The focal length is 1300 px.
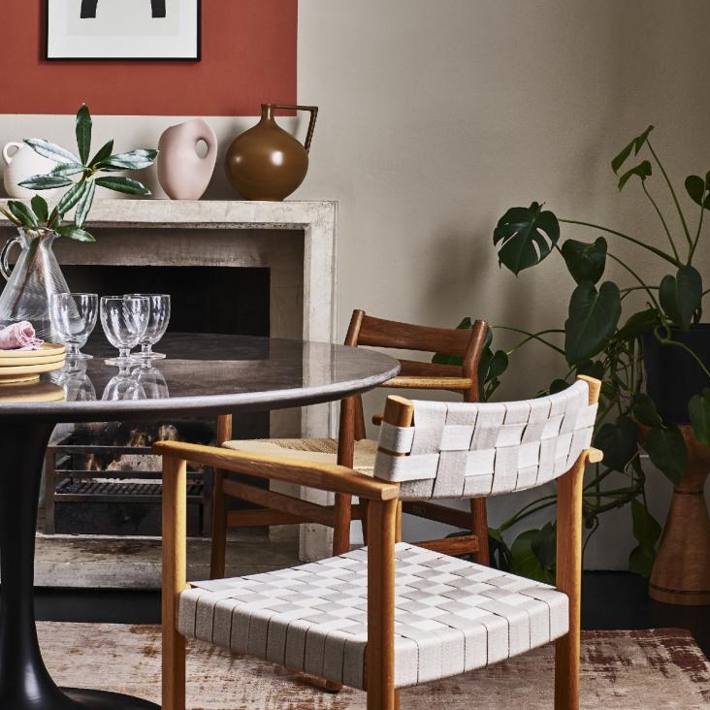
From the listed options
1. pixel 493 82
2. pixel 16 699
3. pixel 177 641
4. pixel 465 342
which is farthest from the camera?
pixel 493 82

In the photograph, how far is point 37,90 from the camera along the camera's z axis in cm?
411

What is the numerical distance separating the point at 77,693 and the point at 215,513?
1.94 feet

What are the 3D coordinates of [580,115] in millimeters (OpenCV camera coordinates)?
(703, -746, 4020)

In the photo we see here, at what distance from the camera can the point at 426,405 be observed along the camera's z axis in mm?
1618

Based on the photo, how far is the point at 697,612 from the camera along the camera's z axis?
357cm

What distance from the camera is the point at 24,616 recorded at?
2.53 meters

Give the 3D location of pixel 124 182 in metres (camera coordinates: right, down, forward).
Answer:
(-0.42, -0.32, 2.40)

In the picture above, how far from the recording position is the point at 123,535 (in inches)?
161

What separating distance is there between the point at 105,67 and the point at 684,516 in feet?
7.34

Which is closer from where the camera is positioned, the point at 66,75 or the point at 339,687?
the point at 339,687

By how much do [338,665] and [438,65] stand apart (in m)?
2.68

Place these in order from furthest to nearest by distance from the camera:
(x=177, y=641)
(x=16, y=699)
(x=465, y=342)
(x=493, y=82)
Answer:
(x=493, y=82), (x=465, y=342), (x=16, y=699), (x=177, y=641)

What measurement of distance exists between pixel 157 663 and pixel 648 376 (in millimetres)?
1588

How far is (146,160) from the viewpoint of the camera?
2540 millimetres

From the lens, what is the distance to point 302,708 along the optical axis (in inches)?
108

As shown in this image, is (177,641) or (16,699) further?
(16,699)

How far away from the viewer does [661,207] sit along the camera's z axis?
4011mm

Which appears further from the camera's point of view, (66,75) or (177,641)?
(66,75)

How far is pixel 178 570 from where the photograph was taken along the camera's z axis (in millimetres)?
1898

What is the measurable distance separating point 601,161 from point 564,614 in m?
2.37

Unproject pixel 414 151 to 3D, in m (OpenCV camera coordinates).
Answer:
(0.19, -0.64, 4.06)

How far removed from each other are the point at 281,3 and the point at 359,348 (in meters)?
1.72
